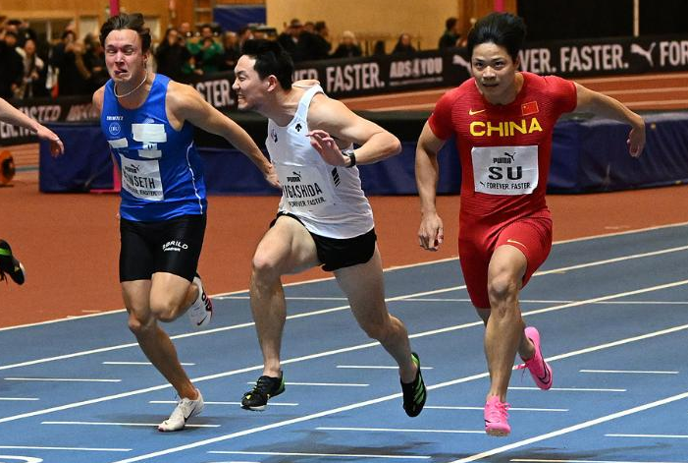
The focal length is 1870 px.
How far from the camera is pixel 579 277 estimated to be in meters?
15.4

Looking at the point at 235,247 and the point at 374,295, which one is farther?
the point at 235,247

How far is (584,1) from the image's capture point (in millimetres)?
43650

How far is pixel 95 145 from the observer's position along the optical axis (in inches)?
987

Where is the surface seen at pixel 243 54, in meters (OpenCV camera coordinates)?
(-0.46, -0.81, 8.62)

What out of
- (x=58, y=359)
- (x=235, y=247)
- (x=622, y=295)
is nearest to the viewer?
(x=58, y=359)

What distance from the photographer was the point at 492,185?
844 centimetres

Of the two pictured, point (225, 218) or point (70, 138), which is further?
point (70, 138)

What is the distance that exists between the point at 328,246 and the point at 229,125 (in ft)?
2.76

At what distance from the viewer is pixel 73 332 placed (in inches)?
502

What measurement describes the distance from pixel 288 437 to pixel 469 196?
4.71ft

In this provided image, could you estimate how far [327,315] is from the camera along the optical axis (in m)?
13.4

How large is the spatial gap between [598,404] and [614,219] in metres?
11.1

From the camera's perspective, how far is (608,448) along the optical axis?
8378 millimetres

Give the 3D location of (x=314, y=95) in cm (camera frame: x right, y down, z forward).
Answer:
(-14, -64, 878)

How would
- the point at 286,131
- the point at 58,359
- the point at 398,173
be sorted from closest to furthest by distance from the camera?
the point at 286,131, the point at 58,359, the point at 398,173

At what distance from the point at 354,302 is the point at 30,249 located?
10.2m

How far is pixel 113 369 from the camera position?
11.2 metres

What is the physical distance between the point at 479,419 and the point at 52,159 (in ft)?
56.1

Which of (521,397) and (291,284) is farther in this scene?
(291,284)

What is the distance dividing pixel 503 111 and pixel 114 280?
8071 mm

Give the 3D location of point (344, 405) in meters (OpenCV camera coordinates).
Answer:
(0.00, 0.90, 9.73)

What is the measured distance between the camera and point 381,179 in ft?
79.2
